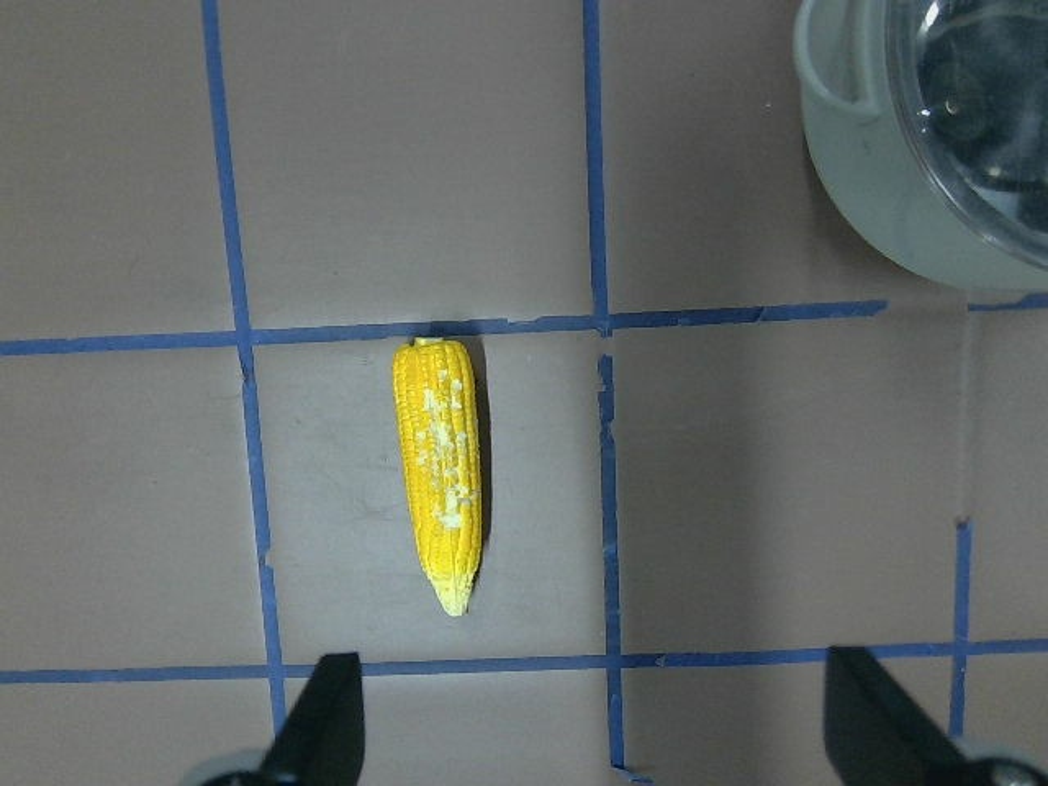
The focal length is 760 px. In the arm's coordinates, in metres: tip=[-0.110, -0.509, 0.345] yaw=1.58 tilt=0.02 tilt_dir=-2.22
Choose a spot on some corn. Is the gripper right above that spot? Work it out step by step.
Corn: pixel (434, 397)
Spot straight below the gripper: (560, 430)
Error right in the picture ≈ -0.076 m
Error up in the picture ≈ 0.029 m
Picture right, in the arm's axes = (cos(yaw), sin(yaw)) = (cos(1.58), sin(1.58)) = (-0.009, 1.000)
Picture up, in the arm's axes = (-sin(yaw), cos(yaw)) = (-1.000, -0.009)
Move = error right × picture right + error up × picture up = -0.076 × (-0.009, 1.000) + 0.029 × (-1.000, -0.009) = (-0.028, -0.076) m
Goal = tip + move = (-0.110, -0.509) + (-0.028, -0.076) = (-0.138, -0.585) m
Length of the move = √((-0.028)² + (-0.076)²) = 0.081 m
Lined up (within 0.02 m)? 0.081 ≥ 0.02, so no
